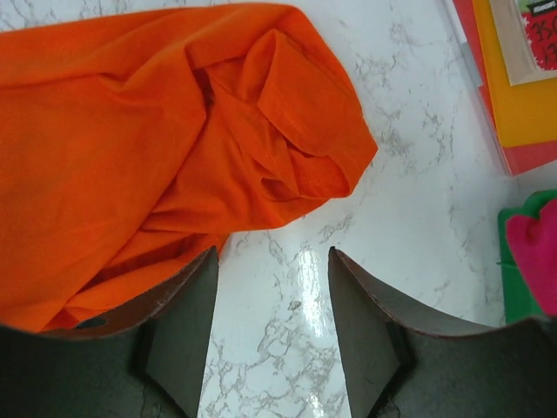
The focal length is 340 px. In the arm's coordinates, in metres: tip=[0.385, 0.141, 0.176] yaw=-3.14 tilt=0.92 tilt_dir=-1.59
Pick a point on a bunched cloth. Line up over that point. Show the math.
Bunched cloth: pixel (157, 148)
Where the gripper would land: (269, 242)
Offset right in the image ~ -0.096 m
Offset up in the image ~ 0.082 m
Image right, in the arm's axes = (cos(yaw), sin(yaw)) = (cos(-3.14), sin(-3.14)) = (-1.000, -0.002)
Image up, in the arm's axes = (-sin(yaw), cos(yaw)) = (0.002, -1.000)
Move = offset right * image right + offset up * image up = -0.096 * (-1.000, -0.002) + 0.082 * (0.002, -1.000) = (0.096, -0.082) m
Goal = tip + move = (0.385, 0.141) + (0.096, -0.082) = (0.481, 0.059) m
Distance to move = sqrt(0.096**2 + (-0.082)**2) = 0.126 m
Lined up already (within 0.02 m)? 0.126 >= 0.02, so no
